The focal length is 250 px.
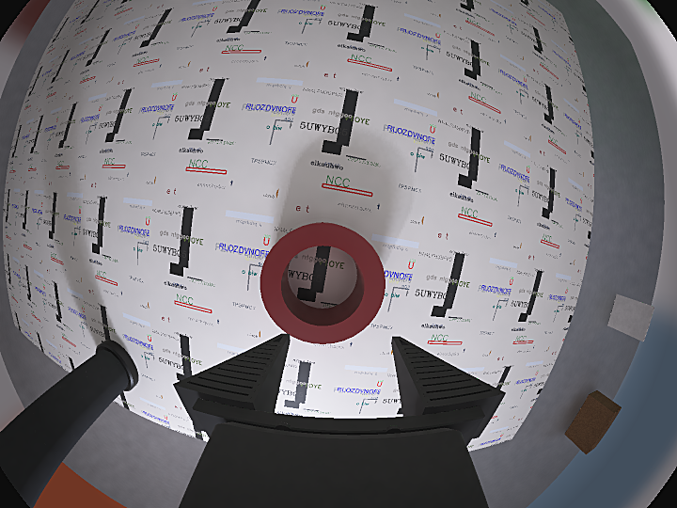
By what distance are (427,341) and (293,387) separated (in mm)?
182

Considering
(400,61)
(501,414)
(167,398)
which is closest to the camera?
(400,61)

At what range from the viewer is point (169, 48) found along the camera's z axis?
20.8 centimetres

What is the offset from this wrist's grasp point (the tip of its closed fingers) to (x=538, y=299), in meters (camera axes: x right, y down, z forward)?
(0.315, 0.026, 0.172)

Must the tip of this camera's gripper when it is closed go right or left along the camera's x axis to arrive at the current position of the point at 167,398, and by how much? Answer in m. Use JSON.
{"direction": "left", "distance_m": 0.271}

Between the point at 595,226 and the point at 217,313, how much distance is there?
6.771ft

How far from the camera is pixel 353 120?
248 millimetres

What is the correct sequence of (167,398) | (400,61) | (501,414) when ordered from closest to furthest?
(400,61) → (167,398) → (501,414)

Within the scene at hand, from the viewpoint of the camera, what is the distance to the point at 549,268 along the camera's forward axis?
0.966 ft

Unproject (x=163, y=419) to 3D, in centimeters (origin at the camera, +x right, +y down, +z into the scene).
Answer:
(-30.4, 28.6, 28.7)

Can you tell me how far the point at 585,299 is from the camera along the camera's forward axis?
3.632 ft

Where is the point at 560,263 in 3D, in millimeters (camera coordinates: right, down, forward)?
(368, 16, 296)

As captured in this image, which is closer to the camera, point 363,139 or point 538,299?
point 363,139

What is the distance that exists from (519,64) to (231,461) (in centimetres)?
52.7

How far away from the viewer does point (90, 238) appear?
0.238m

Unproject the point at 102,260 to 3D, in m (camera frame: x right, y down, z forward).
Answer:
(-0.342, 0.009, 0.245)

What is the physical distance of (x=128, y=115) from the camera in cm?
21.9

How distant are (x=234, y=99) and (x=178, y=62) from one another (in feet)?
0.411

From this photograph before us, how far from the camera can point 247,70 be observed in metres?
0.228

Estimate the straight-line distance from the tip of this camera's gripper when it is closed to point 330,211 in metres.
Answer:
0.161

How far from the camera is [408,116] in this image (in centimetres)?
25.0

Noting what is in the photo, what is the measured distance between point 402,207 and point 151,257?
1.020ft

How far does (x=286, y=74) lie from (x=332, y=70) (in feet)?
0.178

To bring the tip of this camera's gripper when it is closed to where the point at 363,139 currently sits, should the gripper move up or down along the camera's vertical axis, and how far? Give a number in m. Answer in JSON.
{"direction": "up", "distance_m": 0.171}

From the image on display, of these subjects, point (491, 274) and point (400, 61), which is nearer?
point (400, 61)

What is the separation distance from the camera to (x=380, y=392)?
0.979ft

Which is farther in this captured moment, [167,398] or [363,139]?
[167,398]
